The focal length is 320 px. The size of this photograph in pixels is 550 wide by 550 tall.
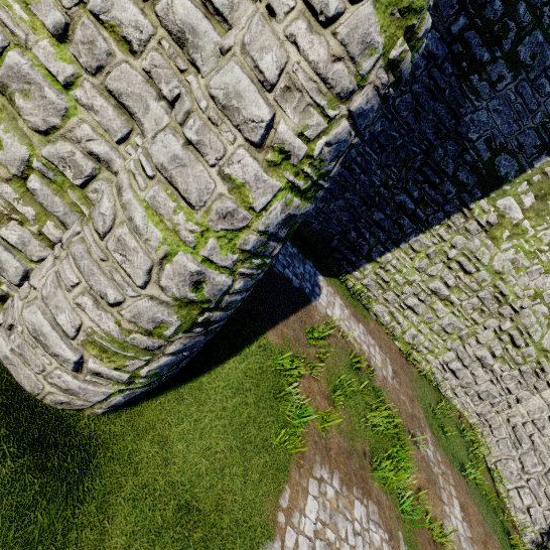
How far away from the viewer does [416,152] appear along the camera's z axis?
34.5 ft

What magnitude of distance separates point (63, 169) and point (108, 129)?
0.62 metres

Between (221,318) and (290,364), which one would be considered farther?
(290,364)

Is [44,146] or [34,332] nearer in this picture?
[44,146]

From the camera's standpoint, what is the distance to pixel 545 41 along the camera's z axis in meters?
8.90

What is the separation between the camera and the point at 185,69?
2843 mm

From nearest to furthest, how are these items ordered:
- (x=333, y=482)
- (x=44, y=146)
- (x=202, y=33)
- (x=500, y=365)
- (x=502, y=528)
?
(x=202, y=33) → (x=44, y=146) → (x=333, y=482) → (x=502, y=528) → (x=500, y=365)

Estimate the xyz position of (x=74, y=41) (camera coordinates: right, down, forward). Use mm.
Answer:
(-1753, -2044, 2843)

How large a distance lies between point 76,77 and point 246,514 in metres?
5.59

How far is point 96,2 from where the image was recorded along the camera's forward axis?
2712mm

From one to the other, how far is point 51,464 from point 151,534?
4.55ft

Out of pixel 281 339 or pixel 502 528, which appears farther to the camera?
pixel 502 528

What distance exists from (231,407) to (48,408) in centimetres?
251

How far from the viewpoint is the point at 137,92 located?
2920 mm

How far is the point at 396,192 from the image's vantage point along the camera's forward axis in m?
11.0

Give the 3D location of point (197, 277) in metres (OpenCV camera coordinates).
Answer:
(-0.75, 0.02, 3.18)

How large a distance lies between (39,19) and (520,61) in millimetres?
11993

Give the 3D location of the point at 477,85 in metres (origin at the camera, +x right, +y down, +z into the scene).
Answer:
(6.27, -5.86, 9.65)

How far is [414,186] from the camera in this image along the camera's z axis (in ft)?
35.7

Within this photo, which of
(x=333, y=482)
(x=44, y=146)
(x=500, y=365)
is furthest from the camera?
(x=500, y=365)

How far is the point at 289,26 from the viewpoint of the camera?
2497 millimetres

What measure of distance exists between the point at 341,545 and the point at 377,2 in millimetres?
7241

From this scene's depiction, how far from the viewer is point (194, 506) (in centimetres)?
430
